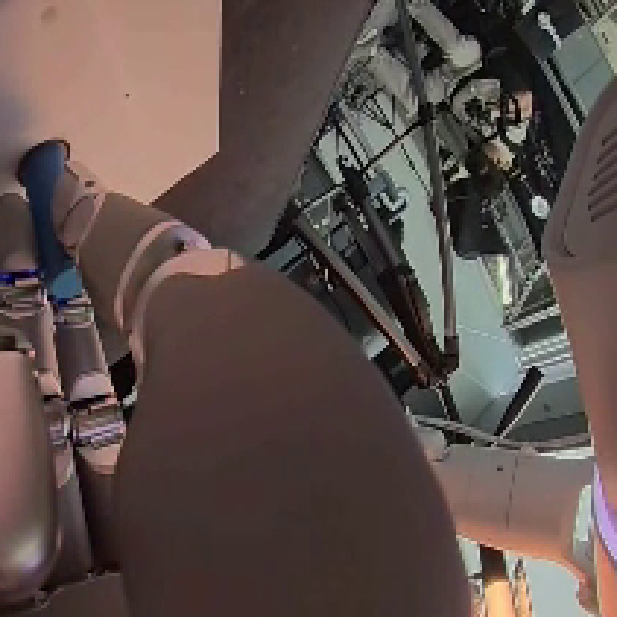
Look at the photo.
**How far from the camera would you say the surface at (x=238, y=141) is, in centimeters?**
25.7 cm.

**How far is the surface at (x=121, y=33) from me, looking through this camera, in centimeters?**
10.8 cm.

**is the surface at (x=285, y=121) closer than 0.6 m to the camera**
Yes.

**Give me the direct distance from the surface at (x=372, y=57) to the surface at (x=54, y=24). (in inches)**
115.5 in.

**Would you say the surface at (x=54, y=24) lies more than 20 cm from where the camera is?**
No.

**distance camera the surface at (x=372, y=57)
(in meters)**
2.636 m.

